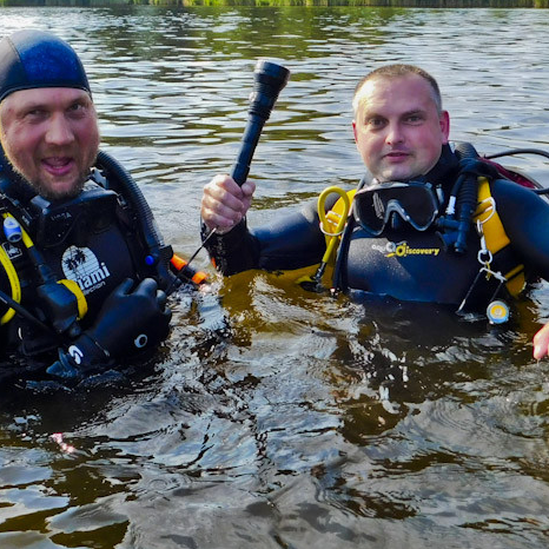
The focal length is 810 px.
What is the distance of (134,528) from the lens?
2559mm

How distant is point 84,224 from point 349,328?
1431 millimetres

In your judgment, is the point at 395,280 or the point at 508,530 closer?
the point at 508,530

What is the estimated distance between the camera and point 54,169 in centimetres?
336

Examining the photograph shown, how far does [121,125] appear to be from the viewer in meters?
9.77

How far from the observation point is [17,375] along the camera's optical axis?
11.2ft

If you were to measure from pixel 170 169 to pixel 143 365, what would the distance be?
4176mm

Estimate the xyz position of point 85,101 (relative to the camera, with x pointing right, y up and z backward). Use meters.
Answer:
(-0.81, 0.74, -3.38)

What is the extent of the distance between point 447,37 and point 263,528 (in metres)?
19.7

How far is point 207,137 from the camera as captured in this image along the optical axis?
885 centimetres

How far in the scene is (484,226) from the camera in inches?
150

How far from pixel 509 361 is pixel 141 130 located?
6628 mm

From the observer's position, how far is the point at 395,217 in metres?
3.97

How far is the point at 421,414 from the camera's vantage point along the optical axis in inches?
129

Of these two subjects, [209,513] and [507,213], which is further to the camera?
[507,213]

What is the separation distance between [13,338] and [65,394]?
1.04 feet

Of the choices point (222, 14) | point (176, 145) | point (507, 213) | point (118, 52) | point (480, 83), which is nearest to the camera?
point (507, 213)

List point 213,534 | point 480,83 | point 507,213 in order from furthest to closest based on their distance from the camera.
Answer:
point 480,83 > point 507,213 > point 213,534

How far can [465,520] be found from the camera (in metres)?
2.59

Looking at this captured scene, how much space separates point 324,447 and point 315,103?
8.51m

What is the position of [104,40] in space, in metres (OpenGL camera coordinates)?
(-4.81, 6.60, -22.24)

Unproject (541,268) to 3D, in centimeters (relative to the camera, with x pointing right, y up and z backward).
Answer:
(121, 3, -372)

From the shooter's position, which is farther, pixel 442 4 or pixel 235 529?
pixel 442 4
